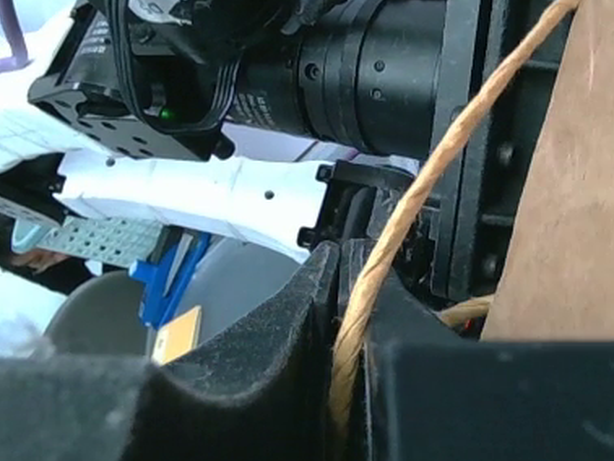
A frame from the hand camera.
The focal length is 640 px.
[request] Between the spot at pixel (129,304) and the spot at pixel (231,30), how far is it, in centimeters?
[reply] Roughly 96.4 centimeters in a straight line.
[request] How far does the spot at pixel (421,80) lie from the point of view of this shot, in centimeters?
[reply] About 19.6 centimeters from the camera.
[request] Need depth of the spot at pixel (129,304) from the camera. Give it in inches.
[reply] Looks like 43.7 inches.
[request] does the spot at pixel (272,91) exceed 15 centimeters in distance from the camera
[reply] Yes.
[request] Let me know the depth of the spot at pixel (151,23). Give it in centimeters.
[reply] Estimated at 20.9 centimeters.
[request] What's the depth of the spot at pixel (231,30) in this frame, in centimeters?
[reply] Somewhere near 20.1 centimeters.
